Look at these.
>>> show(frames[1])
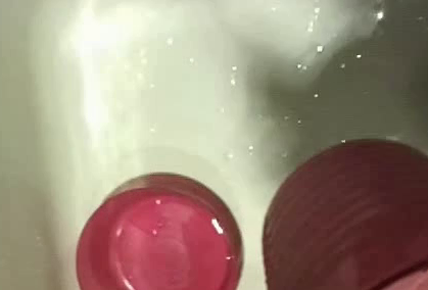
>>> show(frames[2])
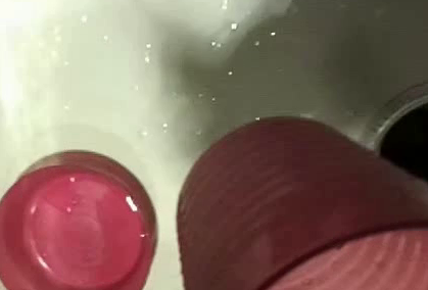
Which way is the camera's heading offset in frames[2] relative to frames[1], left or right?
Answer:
Right
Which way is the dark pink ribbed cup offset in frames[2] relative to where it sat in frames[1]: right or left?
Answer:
Left
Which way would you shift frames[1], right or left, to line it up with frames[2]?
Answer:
Left
